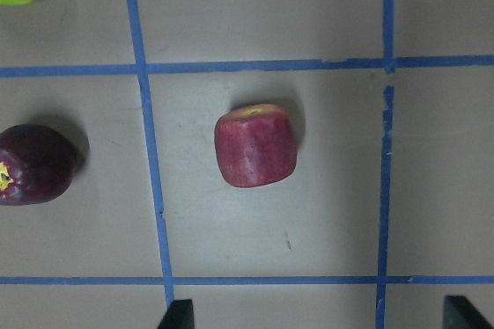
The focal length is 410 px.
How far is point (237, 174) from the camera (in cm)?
35.5
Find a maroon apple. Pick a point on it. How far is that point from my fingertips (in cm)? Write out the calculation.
Where the fingertips would meet: at (315, 306), depth ≈ 16.0 cm
Maroon apple: at (31, 165), depth ≈ 35.9 cm
Ahead = object depth − fingertip depth = 35.9 − 16.0 = 19.9 cm
Right of the fingertips ≈ -23.5 cm
Down from the fingertips ≈ -5.2 cm
Total distance = √(ahead² + right² + down²) = √(19.9² + (-23.5)² + (-5.2)²) = 31.2 cm
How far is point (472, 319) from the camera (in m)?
0.125
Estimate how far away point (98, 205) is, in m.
0.439
